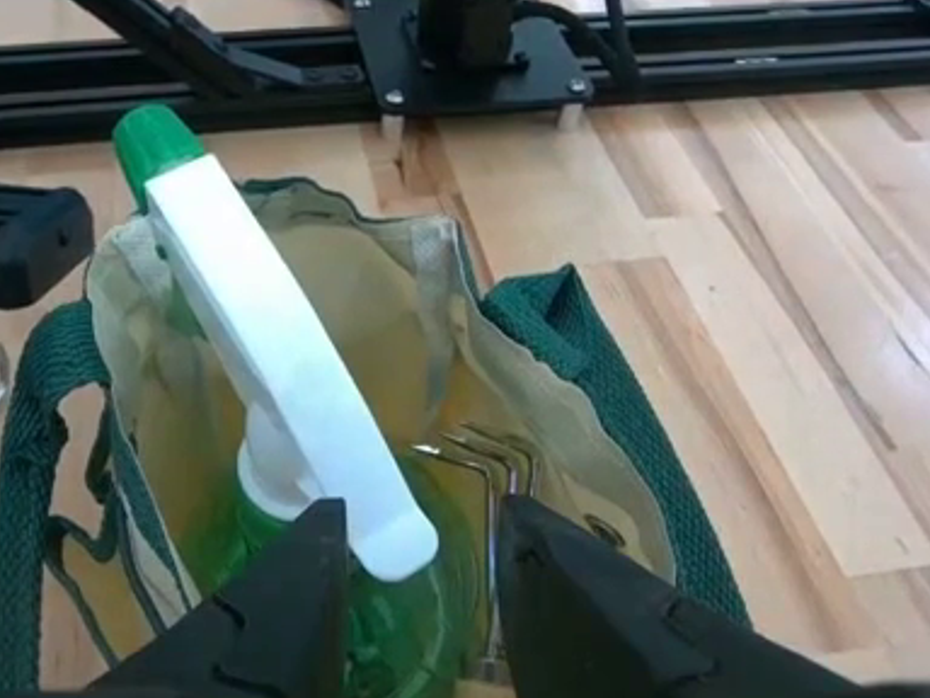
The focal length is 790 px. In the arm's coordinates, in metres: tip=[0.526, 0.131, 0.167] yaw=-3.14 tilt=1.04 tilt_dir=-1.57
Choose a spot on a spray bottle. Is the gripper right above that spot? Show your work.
Spray bottle: at (308, 478)
Spot straight below the gripper: (416, 594)
Gap right in the image ≈ -0.017 m
Gap up in the image ≈ 0.019 m
Image right, in the arm's axes = (cos(yaw), sin(yaw)) = (cos(-3.14), sin(-3.14)) = (-1.000, -0.002)
Image up, in the arm's axes = (-sin(yaw), cos(yaw)) = (0.002, -1.000)
Move = gap right × image right + gap up × image up = -0.017 × (-1.000, -0.002) + 0.019 × (0.002, -1.000) = (0.017, -0.019) m
Target = tip + move = (0.526, 0.131) + (0.017, -0.019) = (0.543, 0.112) m
Length of the move = √(0.017² + (-0.019)²) = 0.025 m
Lined up (within 0.02 m)? 0.025 ≥ 0.02, so no
